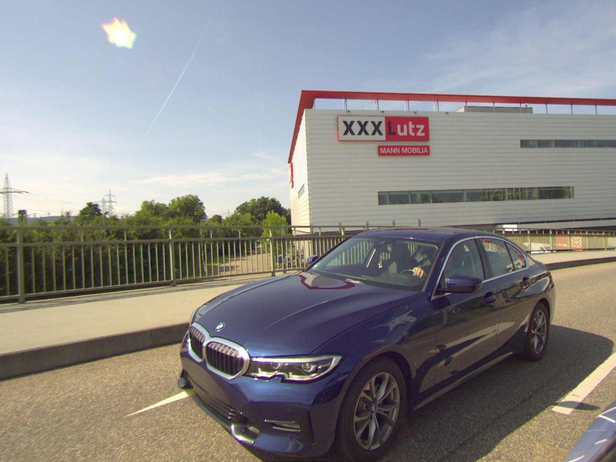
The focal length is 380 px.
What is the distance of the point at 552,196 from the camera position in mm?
78186

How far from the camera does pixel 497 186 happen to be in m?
75.8

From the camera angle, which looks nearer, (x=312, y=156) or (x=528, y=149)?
(x=312, y=156)

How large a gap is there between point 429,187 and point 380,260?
7202cm

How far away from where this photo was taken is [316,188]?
68.2 metres

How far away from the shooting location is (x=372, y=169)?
7037 cm

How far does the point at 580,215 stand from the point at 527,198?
1297cm

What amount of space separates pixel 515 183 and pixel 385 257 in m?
82.9

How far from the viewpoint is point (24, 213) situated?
2775cm

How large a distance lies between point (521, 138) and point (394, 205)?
30239mm

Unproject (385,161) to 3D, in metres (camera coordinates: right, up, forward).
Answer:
(14.44, 12.49, 70.87)

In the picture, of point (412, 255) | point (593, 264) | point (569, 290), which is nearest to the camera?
point (412, 255)

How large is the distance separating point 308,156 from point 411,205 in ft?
70.6

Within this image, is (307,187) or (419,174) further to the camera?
(419,174)

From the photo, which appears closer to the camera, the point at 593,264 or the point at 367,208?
the point at 593,264

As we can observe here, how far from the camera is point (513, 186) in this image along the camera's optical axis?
76312 millimetres

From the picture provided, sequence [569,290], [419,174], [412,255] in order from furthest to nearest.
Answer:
1. [419,174]
2. [569,290]
3. [412,255]

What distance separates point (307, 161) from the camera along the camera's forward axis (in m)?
67.8

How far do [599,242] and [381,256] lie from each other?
25.3m

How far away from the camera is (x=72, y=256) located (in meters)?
26.5

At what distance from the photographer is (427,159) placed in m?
72.7

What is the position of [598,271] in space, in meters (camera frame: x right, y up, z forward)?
(9.33, -1.25, 12.35)

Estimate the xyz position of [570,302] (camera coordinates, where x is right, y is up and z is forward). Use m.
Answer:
(5.03, -1.31, 7.37)
